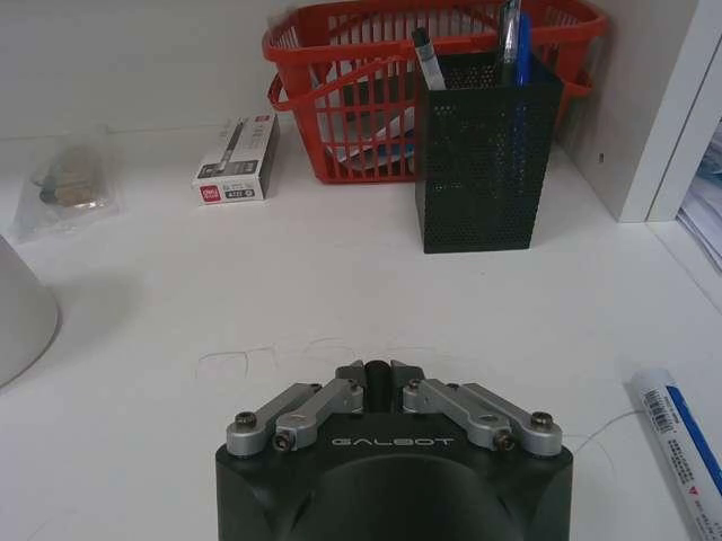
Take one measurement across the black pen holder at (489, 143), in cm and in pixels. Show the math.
Real size ≈ 12.6 cm
Endpoints: (489, 53), (489, 249)
Size in pixels = 249 - 53 = 196 px
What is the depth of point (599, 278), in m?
0.271
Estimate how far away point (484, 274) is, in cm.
28.2
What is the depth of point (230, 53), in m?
0.471
